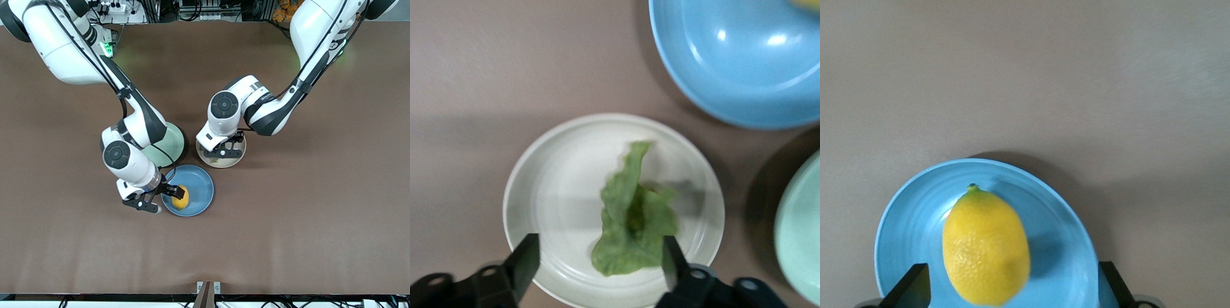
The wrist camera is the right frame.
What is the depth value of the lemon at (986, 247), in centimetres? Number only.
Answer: 18.7
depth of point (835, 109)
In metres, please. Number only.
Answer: 0.281
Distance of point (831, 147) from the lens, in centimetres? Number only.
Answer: 28.7
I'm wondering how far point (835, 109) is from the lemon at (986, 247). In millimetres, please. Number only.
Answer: 211
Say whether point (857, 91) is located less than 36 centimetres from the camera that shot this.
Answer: yes
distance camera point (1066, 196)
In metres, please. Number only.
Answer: 0.238
